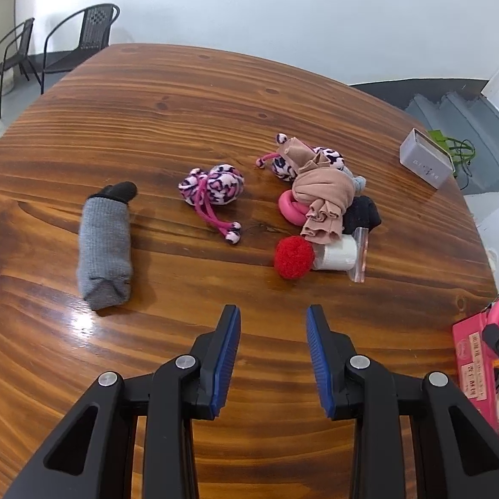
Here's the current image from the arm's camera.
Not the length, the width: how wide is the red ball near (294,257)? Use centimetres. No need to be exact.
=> roughly 4 centimetres
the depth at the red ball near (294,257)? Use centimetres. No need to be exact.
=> roughly 24 centimetres
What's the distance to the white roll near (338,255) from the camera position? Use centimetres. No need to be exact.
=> roughly 26 centimetres
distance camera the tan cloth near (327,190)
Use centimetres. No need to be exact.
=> roughly 25 centimetres
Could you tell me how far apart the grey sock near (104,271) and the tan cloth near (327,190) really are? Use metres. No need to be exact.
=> roughly 0.21 metres
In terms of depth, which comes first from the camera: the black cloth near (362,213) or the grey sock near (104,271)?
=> the grey sock
